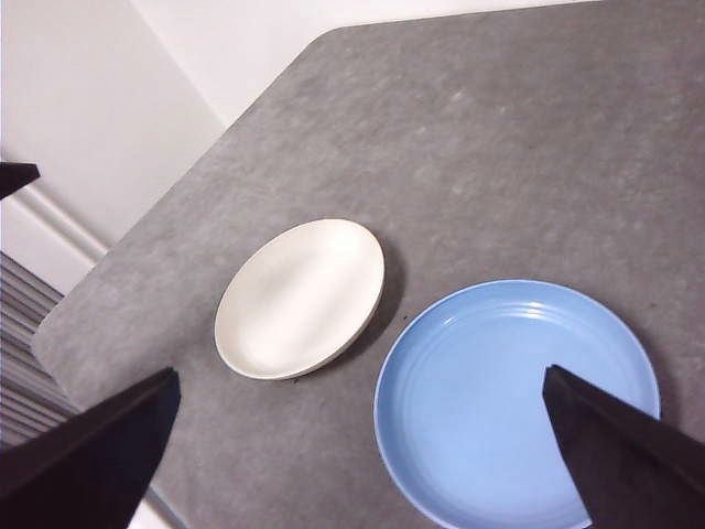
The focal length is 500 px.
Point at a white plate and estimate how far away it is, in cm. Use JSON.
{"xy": [302, 298], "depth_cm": 54.1}
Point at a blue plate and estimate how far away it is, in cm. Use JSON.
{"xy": [466, 440], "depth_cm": 37.1}
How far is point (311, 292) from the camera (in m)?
0.539
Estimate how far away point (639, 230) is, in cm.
42.2
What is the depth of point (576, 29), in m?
0.633
